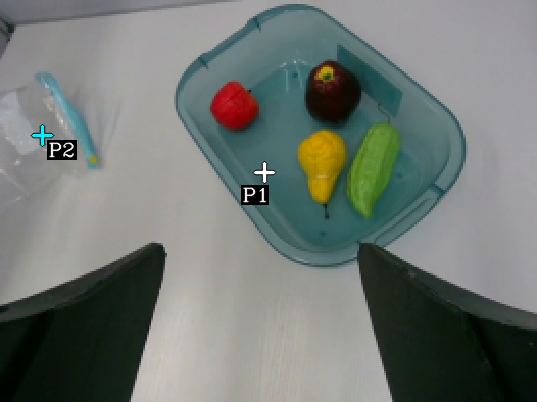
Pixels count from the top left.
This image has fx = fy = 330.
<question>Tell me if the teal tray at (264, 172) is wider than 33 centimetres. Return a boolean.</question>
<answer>false</answer>
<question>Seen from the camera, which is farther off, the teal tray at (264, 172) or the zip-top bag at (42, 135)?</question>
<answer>the zip-top bag</answer>
